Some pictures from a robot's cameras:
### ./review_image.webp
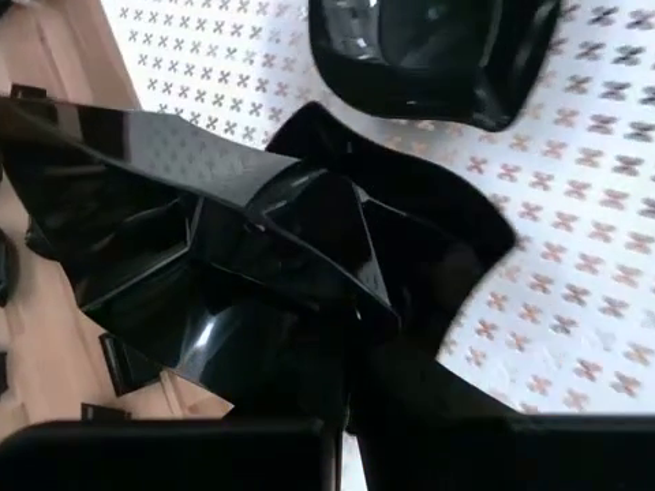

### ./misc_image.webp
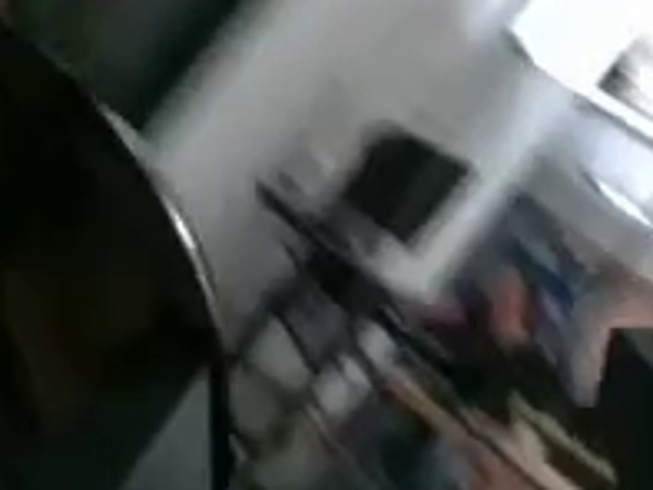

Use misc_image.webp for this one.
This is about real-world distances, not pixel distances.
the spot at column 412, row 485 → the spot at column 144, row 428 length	3.278 m.
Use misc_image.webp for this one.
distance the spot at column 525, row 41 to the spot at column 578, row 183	0.702 m.
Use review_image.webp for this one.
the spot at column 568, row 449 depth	0.036 m.
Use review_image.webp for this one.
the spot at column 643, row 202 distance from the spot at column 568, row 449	0.138 m.
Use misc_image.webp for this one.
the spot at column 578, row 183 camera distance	4.303 m.
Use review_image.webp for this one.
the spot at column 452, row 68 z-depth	0.140 m.
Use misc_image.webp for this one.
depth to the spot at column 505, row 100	4.717 m.
